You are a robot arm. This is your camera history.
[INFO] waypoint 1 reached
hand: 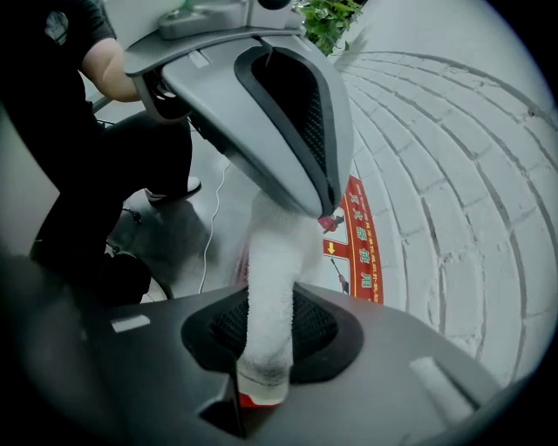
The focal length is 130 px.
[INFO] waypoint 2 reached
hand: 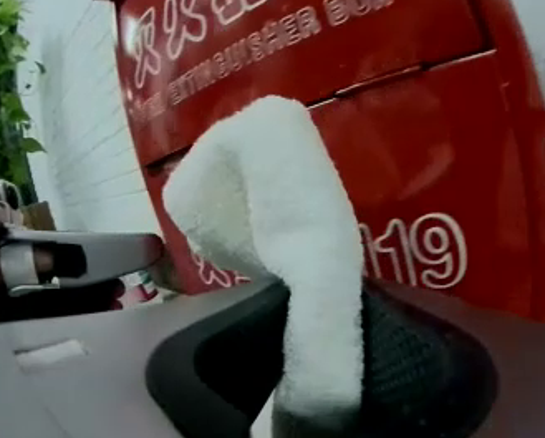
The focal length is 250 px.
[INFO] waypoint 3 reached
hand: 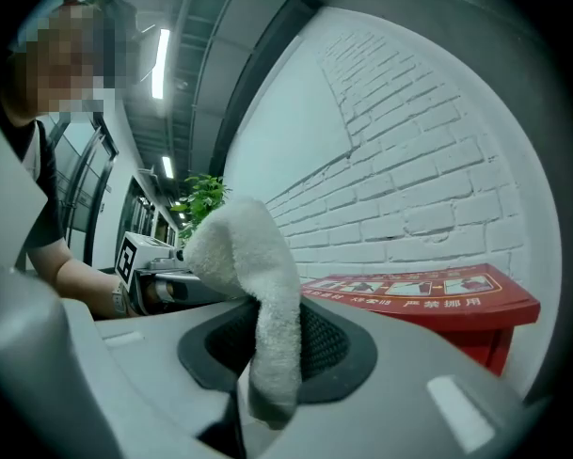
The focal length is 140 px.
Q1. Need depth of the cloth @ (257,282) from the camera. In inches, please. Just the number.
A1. 3.4

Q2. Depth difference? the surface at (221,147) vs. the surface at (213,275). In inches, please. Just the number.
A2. 106.2

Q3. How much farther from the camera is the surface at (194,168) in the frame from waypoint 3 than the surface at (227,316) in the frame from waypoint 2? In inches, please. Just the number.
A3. 124.4

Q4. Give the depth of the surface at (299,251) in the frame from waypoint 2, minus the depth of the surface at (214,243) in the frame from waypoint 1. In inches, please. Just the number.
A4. -21.6

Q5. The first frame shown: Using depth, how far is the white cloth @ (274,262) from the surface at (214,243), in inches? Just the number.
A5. 25.7

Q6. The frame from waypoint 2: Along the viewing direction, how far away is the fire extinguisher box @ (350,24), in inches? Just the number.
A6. 3.9

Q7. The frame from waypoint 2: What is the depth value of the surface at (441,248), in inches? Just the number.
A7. 4.9

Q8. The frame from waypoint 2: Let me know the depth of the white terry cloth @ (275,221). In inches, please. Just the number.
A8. 3.8

